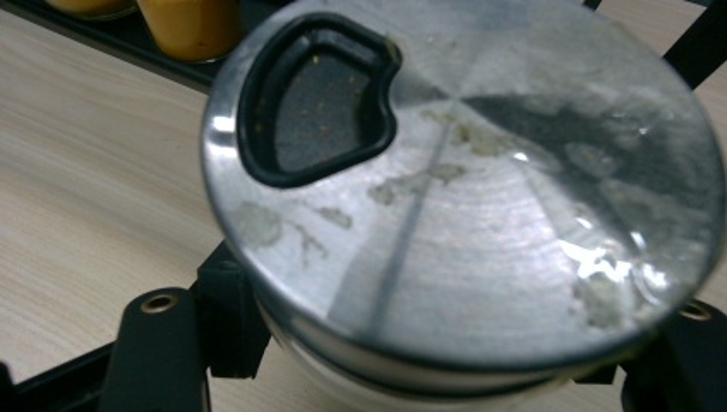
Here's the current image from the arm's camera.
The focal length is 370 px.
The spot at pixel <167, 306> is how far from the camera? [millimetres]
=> 77
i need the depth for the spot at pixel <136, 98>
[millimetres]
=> 272
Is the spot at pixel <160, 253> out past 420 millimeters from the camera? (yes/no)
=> No.
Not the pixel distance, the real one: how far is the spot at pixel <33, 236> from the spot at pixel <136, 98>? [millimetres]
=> 117
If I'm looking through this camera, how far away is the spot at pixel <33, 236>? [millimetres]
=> 209
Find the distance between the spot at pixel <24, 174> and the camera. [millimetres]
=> 230
